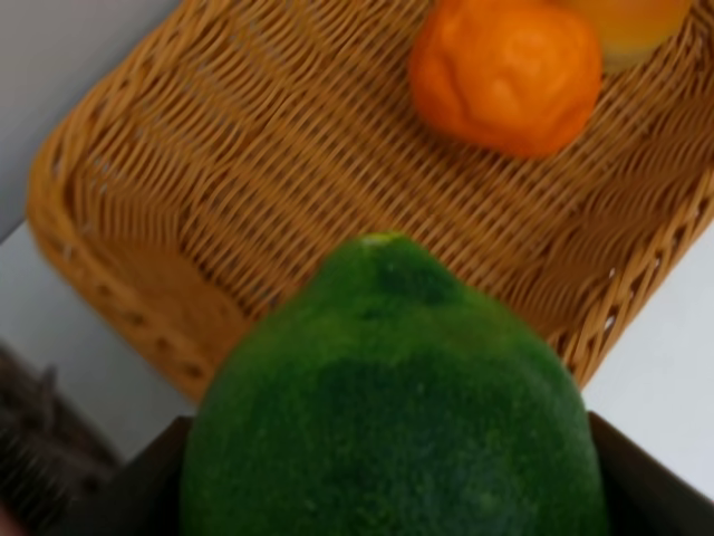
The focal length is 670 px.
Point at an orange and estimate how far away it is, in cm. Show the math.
Pixel: (509, 72)
Endpoints: (408, 79), (600, 79)
Apparent size = 600 - 408 = 192 px
Real size: about 6.4 cm
Distance = focal length * real size / apparent size = 670 * 6.4 / 192 = 22.3 cm
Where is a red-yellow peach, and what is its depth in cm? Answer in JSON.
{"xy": [625, 17], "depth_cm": 24.7}
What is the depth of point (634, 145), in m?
0.290
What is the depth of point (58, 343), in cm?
28.0
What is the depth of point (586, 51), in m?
0.218
